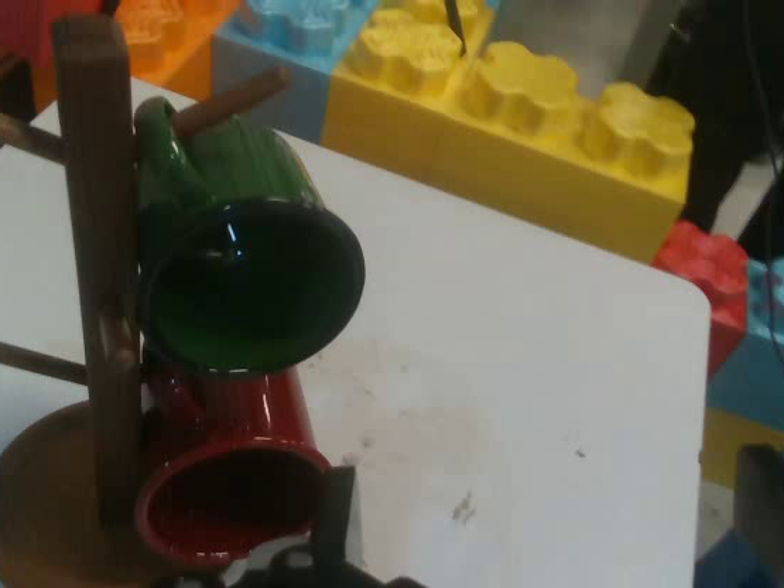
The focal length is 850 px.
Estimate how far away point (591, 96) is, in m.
2.065
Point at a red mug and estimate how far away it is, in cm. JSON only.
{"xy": [235, 462], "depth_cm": 50.2}
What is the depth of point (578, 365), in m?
0.665
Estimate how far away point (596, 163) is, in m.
1.031
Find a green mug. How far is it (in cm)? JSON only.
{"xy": [253, 276], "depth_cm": 38.8}
